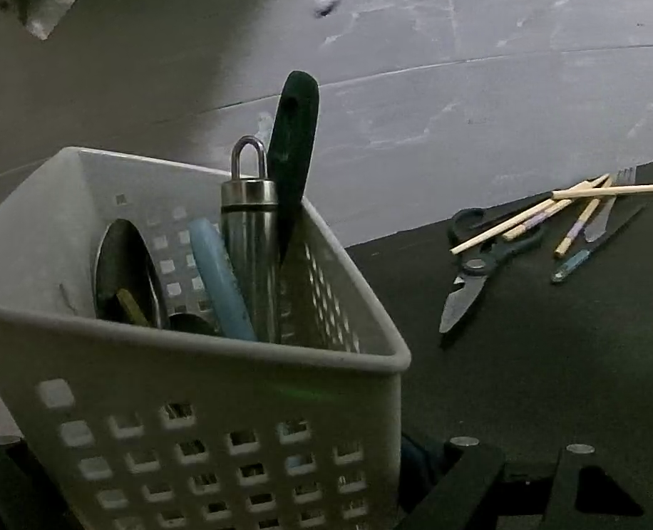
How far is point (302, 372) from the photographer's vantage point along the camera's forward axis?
0.085 metres

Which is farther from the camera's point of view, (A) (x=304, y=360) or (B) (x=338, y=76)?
(B) (x=338, y=76)

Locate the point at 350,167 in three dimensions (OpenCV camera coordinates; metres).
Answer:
(0.021, -0.081, 0.436)

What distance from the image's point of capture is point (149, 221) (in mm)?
174

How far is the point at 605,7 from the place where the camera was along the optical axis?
457 millimetres

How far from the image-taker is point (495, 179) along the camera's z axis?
48.8 cm

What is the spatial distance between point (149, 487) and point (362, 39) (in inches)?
15.03

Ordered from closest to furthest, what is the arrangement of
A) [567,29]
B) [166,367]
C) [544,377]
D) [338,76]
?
[166,367], [544,377], [338,76], [567,29]

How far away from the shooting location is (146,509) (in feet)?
0.309

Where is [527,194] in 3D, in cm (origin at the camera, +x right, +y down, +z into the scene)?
(20.5, -7.0, 50.8)

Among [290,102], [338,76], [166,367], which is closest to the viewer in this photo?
[166,367]

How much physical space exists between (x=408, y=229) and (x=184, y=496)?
40.2 centimetres

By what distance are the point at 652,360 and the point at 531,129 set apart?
0.911 ft

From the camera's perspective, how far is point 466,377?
11.36 inches

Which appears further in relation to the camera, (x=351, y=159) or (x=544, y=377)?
(x=351, y=159)

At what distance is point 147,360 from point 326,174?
0.363m

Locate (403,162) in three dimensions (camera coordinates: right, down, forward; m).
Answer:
(0.068, -0.088, 0.450)

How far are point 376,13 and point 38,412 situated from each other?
395 millimetres

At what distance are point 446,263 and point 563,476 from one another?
0.335 m

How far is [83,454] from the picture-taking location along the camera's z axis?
0.087 m

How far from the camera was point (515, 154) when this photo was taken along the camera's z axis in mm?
485

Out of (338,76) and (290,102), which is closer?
(290,102)

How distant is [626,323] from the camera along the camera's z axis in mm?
307
